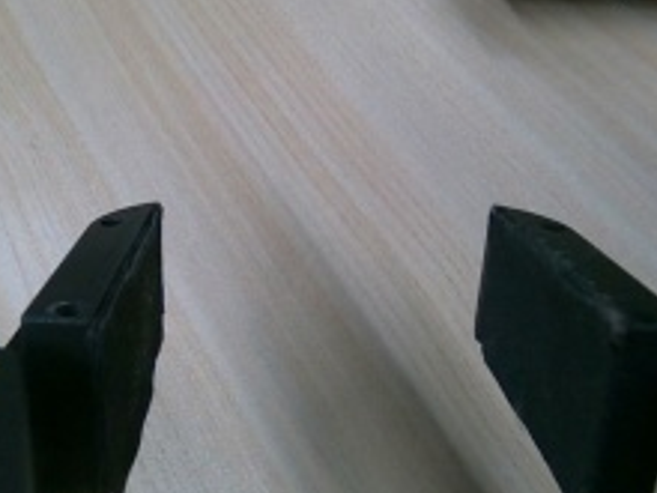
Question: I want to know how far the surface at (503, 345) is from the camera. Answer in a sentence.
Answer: From where the picture was taken, the surface at (503, 345) is about 9.7 cm away.

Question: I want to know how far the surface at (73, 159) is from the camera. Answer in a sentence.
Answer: From where the picture was taken, the surface at (73, 159) is about 15.3 cm away.

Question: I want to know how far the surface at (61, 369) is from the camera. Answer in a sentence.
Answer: From where the picture was taken, the surface at (61, 369) is about 6.7 cm away.

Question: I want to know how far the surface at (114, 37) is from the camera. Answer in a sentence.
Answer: From where the picture was taken, the surface at (114, 37) is about 16.1 cm away.

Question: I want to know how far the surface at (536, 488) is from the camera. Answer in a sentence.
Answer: From where the picture was taken, the surface at (536, 488) is about 12.7 cm away.

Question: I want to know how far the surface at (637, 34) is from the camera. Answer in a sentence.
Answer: From where the picture was taken, the surface at (637, 34) is about 14.8 cm away.

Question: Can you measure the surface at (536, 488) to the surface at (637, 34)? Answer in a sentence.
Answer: The direct distance between the surface at (536, 488) and the surface at (637, 34) works out to 9.9 cm.

